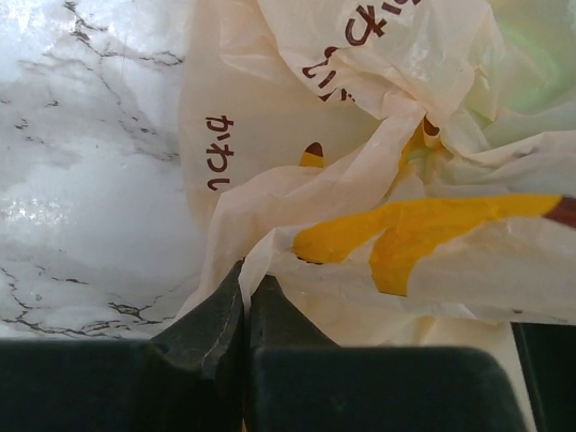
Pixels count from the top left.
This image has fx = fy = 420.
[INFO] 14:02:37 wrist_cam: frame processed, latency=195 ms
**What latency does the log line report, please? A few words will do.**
195 ms

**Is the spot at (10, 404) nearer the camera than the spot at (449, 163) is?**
yep

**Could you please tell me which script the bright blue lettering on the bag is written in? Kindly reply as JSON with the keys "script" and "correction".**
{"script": "Japanese hiragana", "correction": "The lettering is dark brown, not bright blue."}

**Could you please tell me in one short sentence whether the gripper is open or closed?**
The gripper is closed, with its fingertips together on part of the bag.

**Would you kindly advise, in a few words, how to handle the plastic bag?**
Gently, to avoid tearing it.

